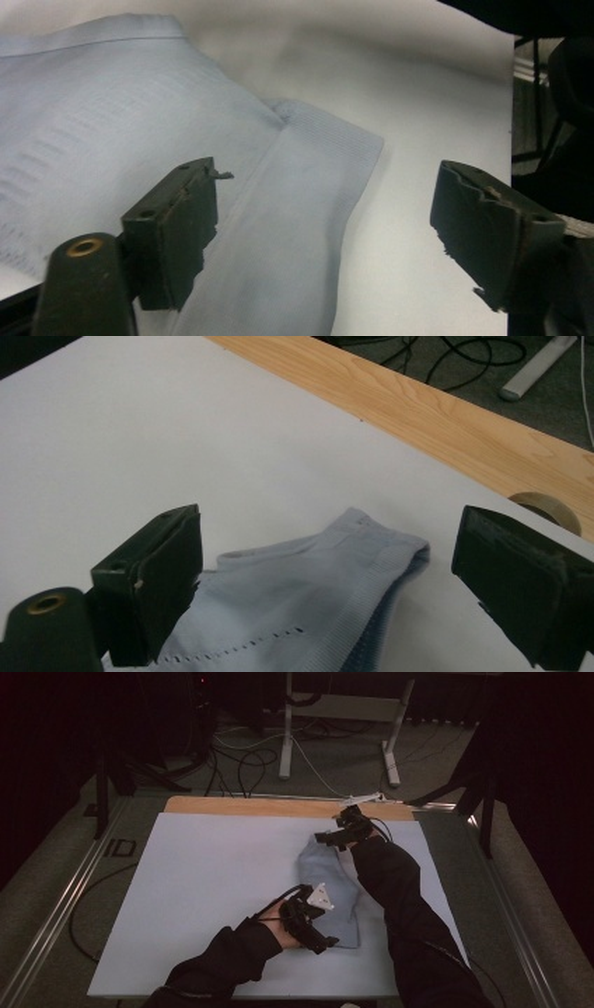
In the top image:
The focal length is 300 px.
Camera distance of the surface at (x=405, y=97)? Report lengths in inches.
8.8 inches
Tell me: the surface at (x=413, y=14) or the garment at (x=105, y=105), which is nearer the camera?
The garment at (x=105, y=105)
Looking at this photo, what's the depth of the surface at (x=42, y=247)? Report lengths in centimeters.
15.3 centimeters
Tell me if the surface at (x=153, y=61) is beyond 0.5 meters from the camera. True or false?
False
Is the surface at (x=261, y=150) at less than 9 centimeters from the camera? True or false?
False
